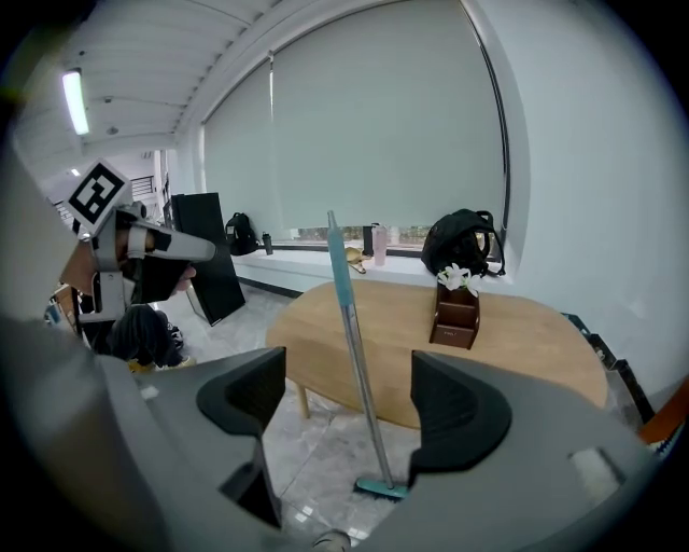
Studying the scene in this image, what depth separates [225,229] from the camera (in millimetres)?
1639

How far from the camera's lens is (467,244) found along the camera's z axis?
2.172ft

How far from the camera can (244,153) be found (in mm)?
1345

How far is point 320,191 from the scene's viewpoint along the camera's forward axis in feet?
3.832

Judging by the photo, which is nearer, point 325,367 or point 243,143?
point 325,367

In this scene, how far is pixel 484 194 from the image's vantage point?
733 millimetres

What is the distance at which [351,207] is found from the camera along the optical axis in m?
1.118

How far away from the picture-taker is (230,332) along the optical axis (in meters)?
1.053

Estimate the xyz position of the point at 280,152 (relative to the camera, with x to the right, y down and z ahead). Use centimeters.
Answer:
(-58.7, -105.7, 117.5)

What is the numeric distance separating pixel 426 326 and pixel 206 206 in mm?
1585

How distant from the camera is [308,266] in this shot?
123.1 cm

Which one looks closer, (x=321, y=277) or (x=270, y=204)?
(x=321, y=277)

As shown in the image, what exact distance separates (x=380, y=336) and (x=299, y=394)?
0.370 m

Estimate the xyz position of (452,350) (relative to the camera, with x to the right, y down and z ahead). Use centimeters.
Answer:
(24.1, 17.9, 31.3)

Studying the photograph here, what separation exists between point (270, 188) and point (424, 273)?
150.8cm

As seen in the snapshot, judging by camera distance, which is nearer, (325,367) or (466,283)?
(325,367)

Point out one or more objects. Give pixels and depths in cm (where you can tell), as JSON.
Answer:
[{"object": "box", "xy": [457, 314], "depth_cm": 33.4}, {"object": "broom handle", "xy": [350, 323]}]

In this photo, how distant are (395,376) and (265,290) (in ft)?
5.623
